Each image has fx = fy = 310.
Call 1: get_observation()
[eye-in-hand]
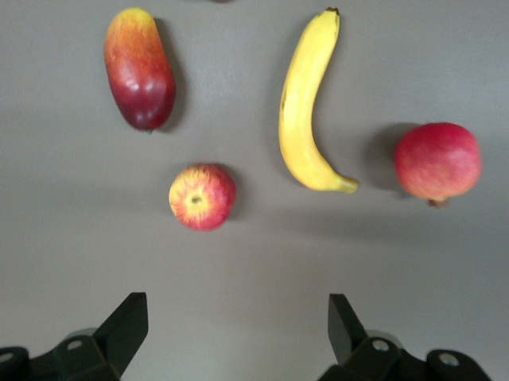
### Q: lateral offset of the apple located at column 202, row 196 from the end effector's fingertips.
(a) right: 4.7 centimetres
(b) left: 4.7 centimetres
(b)

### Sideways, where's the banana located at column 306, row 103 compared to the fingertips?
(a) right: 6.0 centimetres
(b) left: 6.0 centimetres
(a)

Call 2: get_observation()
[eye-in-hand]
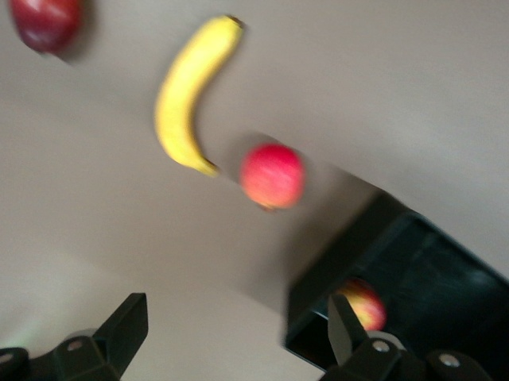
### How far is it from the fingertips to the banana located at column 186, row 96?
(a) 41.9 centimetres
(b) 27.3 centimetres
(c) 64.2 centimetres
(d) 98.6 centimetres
(b)

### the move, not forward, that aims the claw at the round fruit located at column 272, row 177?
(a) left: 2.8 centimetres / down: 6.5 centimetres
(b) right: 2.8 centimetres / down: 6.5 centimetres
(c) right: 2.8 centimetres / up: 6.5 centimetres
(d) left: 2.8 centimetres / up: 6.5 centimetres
(c)

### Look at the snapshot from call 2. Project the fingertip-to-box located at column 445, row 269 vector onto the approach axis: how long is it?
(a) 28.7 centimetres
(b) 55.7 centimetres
(a)

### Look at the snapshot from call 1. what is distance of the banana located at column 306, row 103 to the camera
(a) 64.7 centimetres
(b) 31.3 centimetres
(b)

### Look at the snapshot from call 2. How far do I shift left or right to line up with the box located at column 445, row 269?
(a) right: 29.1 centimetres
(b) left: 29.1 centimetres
(a)

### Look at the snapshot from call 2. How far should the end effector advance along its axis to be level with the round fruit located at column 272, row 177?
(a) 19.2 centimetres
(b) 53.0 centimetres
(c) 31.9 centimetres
(a)

